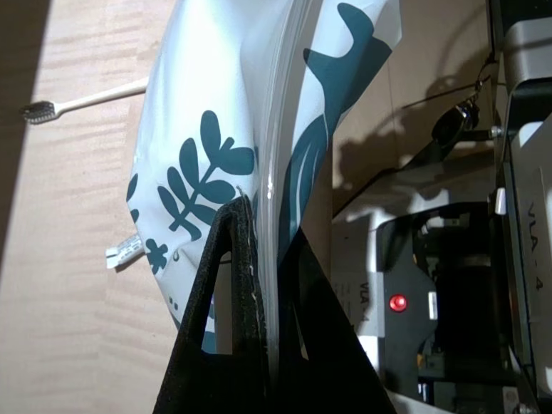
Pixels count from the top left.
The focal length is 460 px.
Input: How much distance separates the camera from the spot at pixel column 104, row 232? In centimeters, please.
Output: 28.1 cm
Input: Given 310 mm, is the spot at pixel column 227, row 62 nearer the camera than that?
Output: yes
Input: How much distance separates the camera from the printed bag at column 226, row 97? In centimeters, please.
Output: 13.0 cm
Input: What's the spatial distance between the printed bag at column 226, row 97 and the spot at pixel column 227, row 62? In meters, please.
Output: 0.010 m
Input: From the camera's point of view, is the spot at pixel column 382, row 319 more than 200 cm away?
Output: no
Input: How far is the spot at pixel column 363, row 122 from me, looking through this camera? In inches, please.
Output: 42.6 in
